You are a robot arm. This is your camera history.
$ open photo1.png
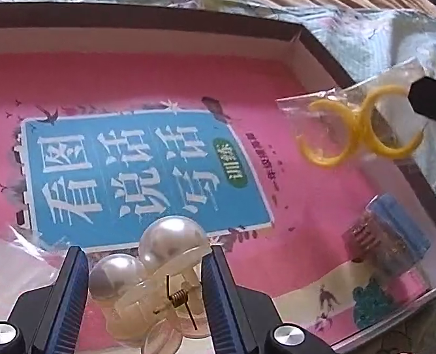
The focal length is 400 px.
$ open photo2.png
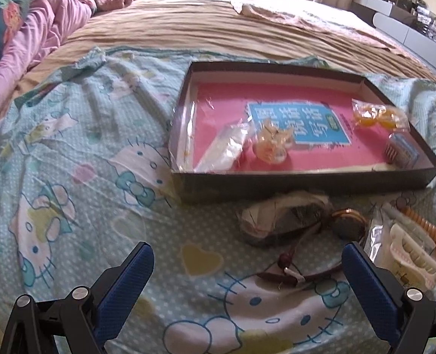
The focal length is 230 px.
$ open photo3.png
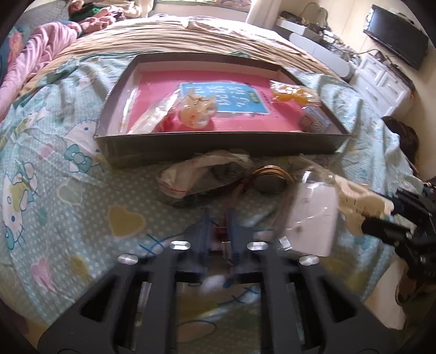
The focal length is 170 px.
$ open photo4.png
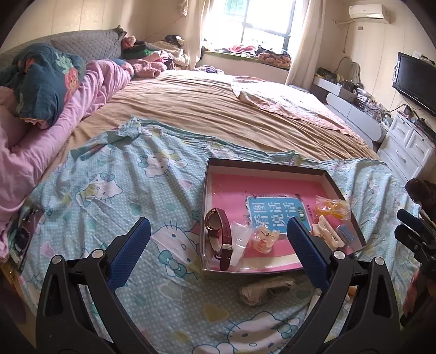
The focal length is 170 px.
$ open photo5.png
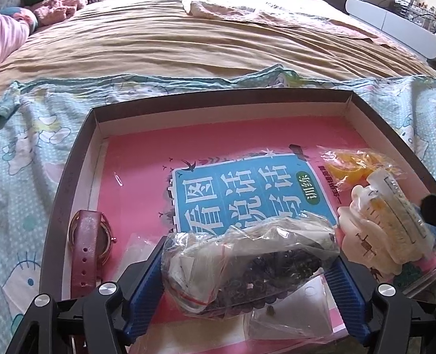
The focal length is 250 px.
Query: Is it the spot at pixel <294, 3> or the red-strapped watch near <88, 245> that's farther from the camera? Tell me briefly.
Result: It would be the spot at pixel <294, 3>.
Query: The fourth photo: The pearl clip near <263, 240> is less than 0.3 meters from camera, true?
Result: Yes
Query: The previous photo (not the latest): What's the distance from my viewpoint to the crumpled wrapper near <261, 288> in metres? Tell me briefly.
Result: That's 0.171 meters.
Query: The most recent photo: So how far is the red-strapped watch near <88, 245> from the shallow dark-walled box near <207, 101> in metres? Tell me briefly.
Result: Around 0.177 meters.
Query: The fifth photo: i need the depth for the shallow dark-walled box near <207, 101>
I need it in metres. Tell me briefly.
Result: About 0.241 meters from the camera.
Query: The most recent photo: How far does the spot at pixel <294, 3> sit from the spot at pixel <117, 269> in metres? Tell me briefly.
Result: Looks like 1.301 meters.
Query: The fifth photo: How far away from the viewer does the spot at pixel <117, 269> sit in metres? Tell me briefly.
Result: Approximately 0.148 meters.
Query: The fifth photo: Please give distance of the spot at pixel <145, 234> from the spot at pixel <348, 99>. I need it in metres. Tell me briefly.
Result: roughly 0.269 meters
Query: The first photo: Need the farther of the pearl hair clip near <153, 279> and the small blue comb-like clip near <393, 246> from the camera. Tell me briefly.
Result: The small blue comb-like clip is the more distant one.
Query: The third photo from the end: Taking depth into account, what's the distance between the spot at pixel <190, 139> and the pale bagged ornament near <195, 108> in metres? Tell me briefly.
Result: It comes to 0.054 meters.
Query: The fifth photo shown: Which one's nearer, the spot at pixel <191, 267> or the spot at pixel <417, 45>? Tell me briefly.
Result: The spot at pixel <191, 267> is closest.
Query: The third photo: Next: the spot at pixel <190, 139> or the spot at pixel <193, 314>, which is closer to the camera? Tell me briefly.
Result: Looks like the spot at pixel <193, 314>.
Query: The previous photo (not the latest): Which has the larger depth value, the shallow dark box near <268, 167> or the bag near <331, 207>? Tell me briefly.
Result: the shallow dark box
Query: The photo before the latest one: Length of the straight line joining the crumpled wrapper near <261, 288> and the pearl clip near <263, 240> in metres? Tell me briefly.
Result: Straight line: 0.073 meters.
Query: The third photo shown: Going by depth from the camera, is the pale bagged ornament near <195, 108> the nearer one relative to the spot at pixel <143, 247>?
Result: No
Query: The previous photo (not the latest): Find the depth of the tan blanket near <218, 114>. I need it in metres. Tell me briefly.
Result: Around 0.623 meters.
